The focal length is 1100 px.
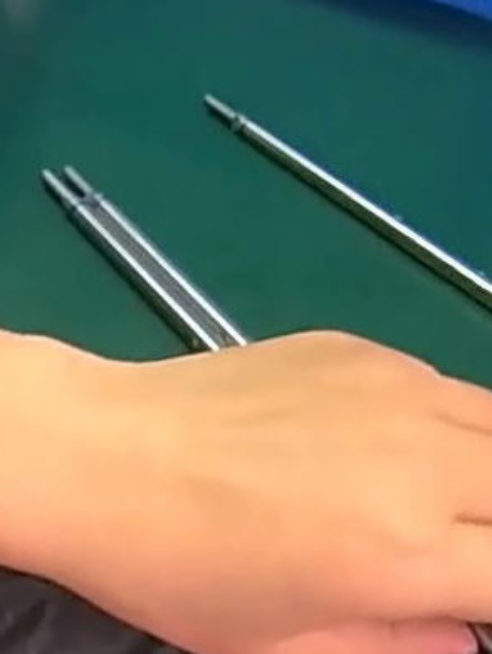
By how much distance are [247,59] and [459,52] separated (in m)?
0.123

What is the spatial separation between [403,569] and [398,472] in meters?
0.019

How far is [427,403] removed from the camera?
23.5 centimetres

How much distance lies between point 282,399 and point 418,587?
4.8 cm

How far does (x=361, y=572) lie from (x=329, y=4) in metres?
0.387

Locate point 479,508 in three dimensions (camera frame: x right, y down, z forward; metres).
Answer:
(0.049, 0.038, 0.228)

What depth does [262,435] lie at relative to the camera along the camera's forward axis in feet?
0.758

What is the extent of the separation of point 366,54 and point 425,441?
0.353 metres

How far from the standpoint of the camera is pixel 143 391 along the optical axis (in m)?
0.243

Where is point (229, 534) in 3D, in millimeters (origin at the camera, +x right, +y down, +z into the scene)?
(-3, 41, 221)

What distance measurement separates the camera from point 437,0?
19.99 inches

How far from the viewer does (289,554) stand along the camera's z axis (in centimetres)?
21.7

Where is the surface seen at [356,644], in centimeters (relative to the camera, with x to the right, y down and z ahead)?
(2.5, 7.2, 25.1)

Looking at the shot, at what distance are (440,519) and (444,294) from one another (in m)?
0.172

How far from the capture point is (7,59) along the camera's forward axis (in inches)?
26.86

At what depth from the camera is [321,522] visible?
21.8 cm

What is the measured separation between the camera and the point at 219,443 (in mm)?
231

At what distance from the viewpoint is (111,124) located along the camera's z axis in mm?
653
